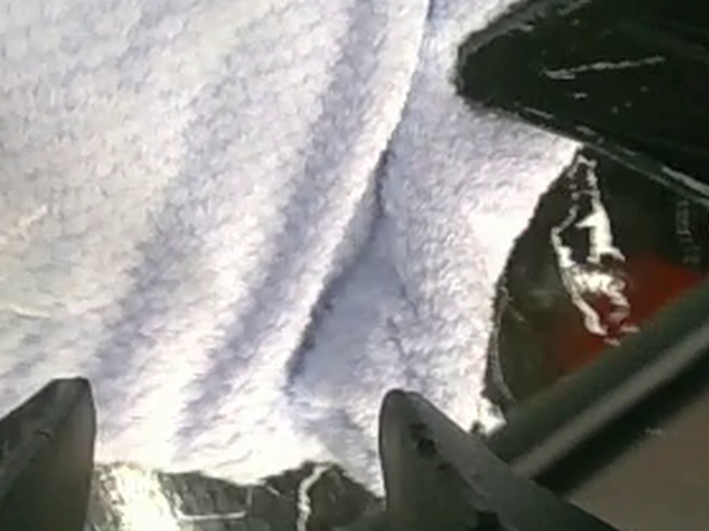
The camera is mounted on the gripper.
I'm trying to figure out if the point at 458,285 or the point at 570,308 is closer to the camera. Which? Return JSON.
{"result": "point at 458,285"}
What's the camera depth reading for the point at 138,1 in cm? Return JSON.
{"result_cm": 17}
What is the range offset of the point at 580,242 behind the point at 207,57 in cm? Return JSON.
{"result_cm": 9}
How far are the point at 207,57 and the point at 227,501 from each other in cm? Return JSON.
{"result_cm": 10}
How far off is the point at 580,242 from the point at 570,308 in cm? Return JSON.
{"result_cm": 2}
